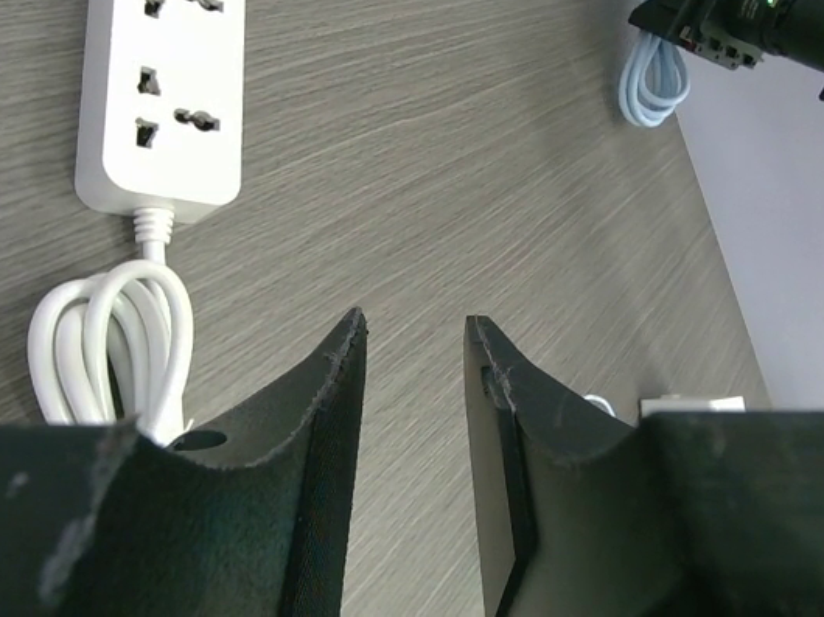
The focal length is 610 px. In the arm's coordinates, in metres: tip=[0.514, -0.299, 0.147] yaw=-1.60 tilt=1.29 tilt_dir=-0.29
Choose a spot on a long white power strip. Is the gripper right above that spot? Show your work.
Long white power strip: at (162, 73)
Where the gripper would land: (197, 368)
Offset right in the picture ≈ -0.041 m
Offset up in the picture ≈ 0.098 m
Picture right, in the arm's axes = (cos(yaw), sin(yaw)) = (cos(-1.60), sin(-1.60)) = (-0.029, -1.000)
Picture up, in the arm's axes = (-sin(yaw), cos(yaw)) = (1.000, -0.029)
Move = offset right × picture right + offset up × picture up = -0.041 × (-0.029, -1.000) + 0.098 × (1.000, -0.029) = (0.099, 0.038) m
New position = tip + move = (0.514, -0.299) + (0.099, 0.038) = (0.613, -0.261) m
Length of the move = √(0.099² + 0.038²) = 0.106 m
Lined up (within 0.02 m)? 0.106 ≥ 0.02, so no
